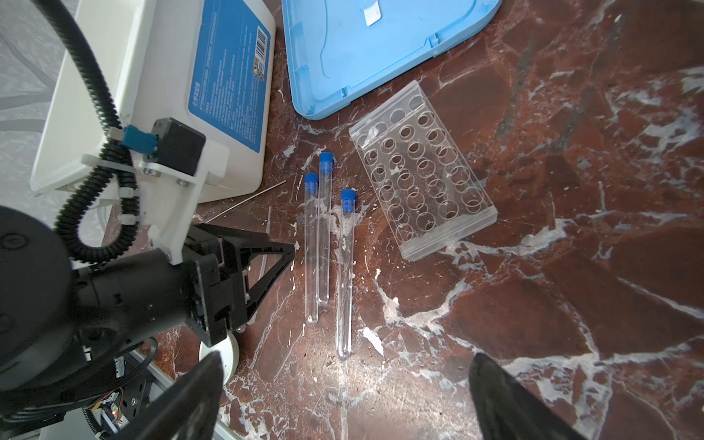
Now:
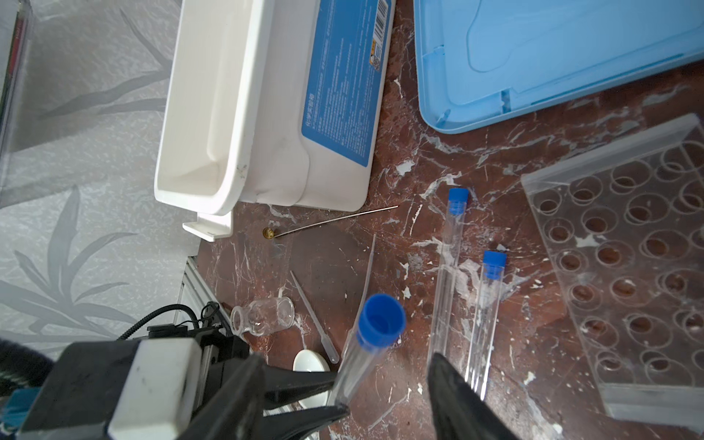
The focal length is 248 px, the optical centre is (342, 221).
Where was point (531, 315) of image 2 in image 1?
[373, 229]
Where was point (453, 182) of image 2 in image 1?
[321, 152]
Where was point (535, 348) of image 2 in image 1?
[378, 251]
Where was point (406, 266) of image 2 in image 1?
[295, 225]
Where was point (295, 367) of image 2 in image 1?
[201, 351]
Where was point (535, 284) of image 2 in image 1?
[373, 207]
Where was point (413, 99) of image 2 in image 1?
[291, 101]
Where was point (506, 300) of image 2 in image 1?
[359, 224]
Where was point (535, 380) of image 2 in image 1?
[380, 273]
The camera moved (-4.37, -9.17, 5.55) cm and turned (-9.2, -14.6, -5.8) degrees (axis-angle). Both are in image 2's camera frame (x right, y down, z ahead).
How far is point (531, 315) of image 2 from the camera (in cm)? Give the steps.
In image 1: (373, 229)
Lens distortion: small
Without the rotation = (373, 229) rotated by (9.2, 14.6, 5.8) degrees = (442, 195)
Shift in y = 195 - 315 = -120 px
Pixels from centre = 195 - 221 = -26 px
Depth = (focal length × move down - pixels from centre × move ahead) / shift = (248 × (-9.17) - (-26) × 5.55) / (-120) = (-2274.16 - (-144.3)) / (-120) = -2129.86 / (-120) = 17.7 cm
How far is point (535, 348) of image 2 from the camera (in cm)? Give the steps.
In image 1: (378, 251)
Lens distortion: small, but non-square pixels can throw off triangulation
Estimated depth ≈ 18.1 cm
